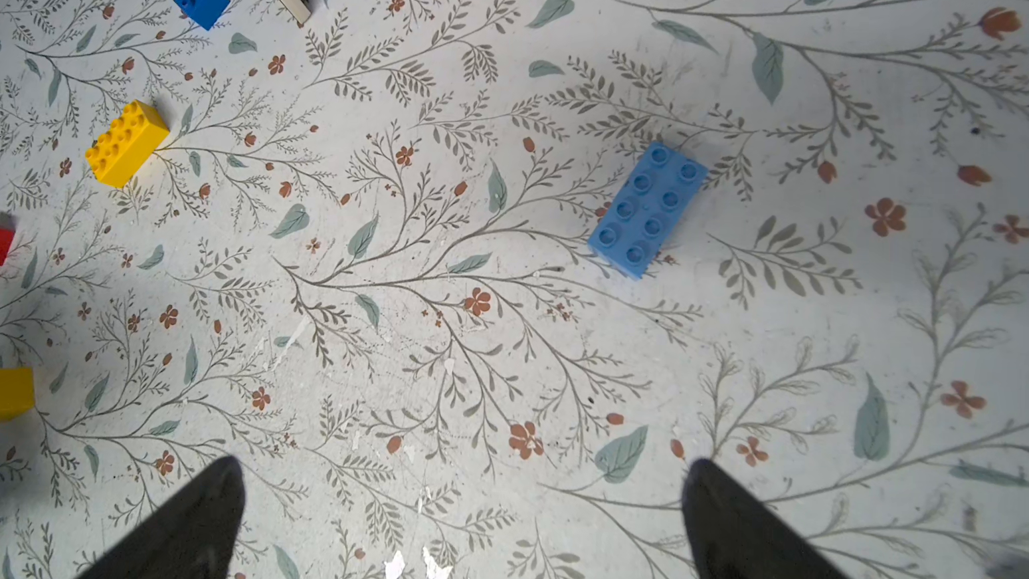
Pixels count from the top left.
Prompt: When the wrist drifts right in the image from above the long yellow brick at (x=126, y=143), is it going away from or toward the light blue brick at (x=650, y=210)?
Response: toward

Prompt: Numbering the items starting from the image's left edge, which gets number 1, the long yellow brick at (x=126, y=143) or the light blue brick at (x=650, y=210)?
Response: the long yellow brick

